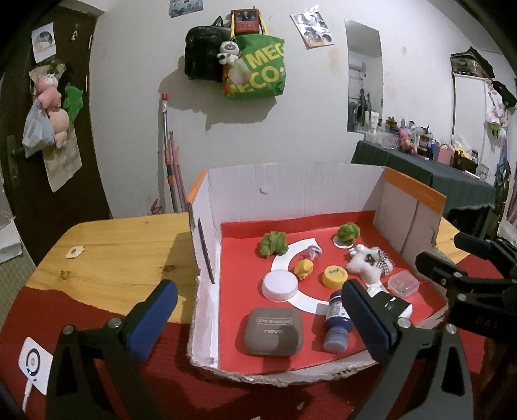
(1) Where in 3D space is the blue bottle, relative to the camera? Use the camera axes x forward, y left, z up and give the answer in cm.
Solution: (13.8, -6.3, -8.3)
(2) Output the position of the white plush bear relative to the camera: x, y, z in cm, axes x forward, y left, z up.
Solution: (21.7, -13.6, -4.5)
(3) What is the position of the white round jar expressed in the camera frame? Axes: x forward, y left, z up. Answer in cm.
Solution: (19.4, -2.2, -6.2)
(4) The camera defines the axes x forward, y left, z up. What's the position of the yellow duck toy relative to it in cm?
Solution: (20.8, -4.9, -4.8)
